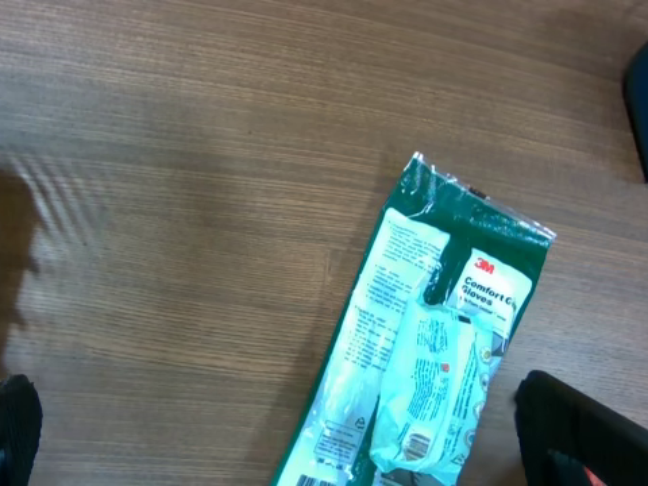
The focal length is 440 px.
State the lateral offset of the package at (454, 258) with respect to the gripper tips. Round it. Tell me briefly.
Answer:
For the package at (454, 258): 5 inches right.
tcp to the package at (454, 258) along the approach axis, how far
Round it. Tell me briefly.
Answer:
9 inches ahead.
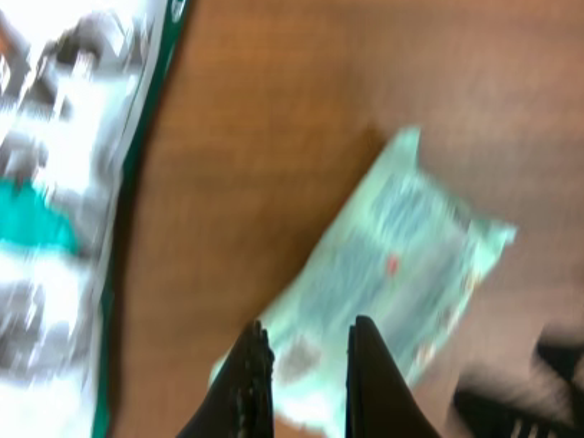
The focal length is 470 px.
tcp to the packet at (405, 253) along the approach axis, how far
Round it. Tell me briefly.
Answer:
3 inches ahead.
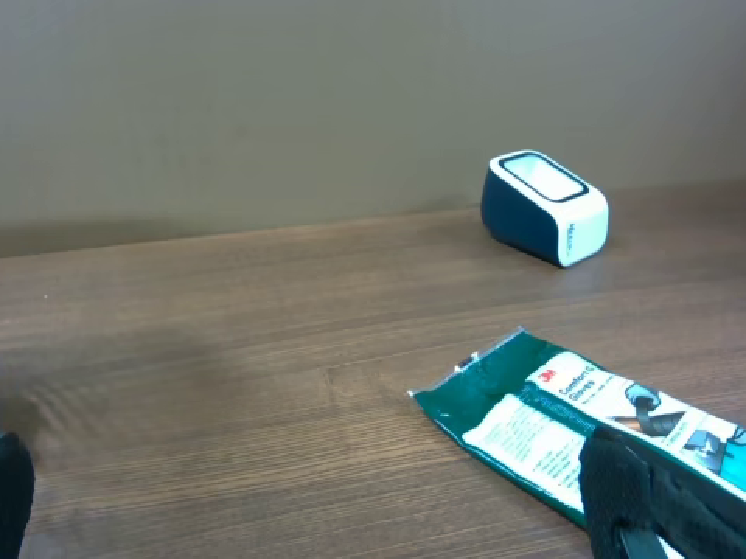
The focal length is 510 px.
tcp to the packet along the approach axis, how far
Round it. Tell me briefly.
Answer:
8 inches ahead.
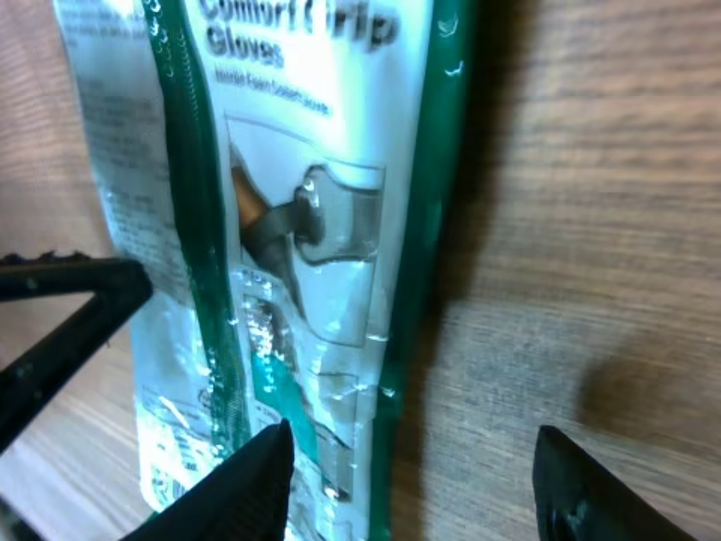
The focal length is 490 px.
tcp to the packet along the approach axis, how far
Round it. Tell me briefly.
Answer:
1 inch ahead.
